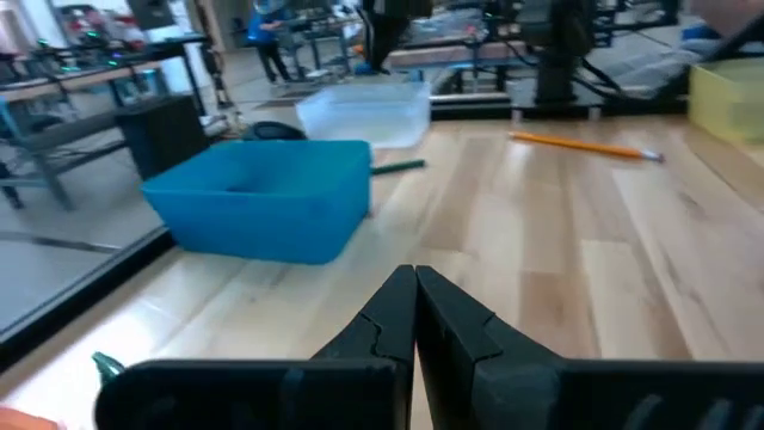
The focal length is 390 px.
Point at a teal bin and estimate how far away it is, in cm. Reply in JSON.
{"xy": [264, 201], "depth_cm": 30.1}
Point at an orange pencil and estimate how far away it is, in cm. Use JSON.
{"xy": [622, 151], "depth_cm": 43.8}
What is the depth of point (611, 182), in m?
0.387
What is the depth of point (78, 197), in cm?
303.4
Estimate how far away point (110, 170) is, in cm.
351.9
